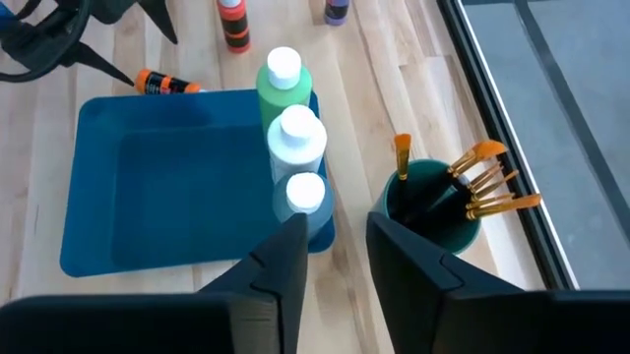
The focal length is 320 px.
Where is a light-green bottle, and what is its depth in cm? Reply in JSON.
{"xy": [283, 80], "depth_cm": 25.9}
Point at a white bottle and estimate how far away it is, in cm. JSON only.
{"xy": [296, 134], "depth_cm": 23.8}
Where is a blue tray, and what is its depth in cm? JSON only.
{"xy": [169, 198], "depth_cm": 37.8}
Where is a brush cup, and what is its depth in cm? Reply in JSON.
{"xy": [454, 236], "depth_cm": 28.6}
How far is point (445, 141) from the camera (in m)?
0.432
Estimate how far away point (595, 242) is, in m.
1.294
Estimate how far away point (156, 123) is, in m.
0.393
